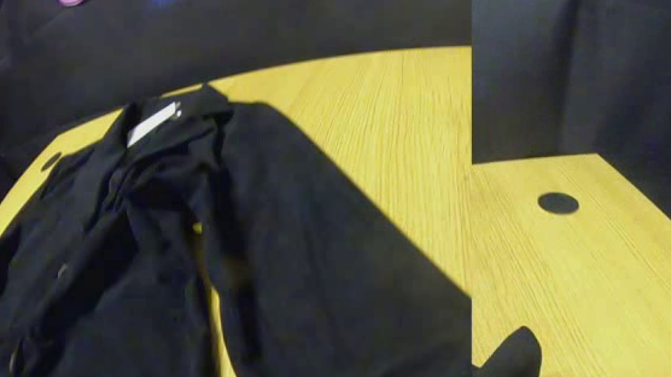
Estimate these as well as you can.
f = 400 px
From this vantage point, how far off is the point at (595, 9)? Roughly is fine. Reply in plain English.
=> Its depth is about 469 millimeters.
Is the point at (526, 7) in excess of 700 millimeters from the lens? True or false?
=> False.
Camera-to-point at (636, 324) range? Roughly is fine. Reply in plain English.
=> Estimated at 248 millimeters.
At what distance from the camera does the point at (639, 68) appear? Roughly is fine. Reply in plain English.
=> 503 millimeters or so.
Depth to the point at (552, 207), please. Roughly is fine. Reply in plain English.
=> The point at (552, 207) sits about 429 millimeters away.
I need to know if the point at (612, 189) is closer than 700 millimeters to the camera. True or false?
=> True.
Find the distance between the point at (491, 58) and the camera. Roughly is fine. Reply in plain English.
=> Maybe 530 millimeters.
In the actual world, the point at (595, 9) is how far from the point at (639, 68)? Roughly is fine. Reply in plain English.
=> The distance is about 144 millimeters.
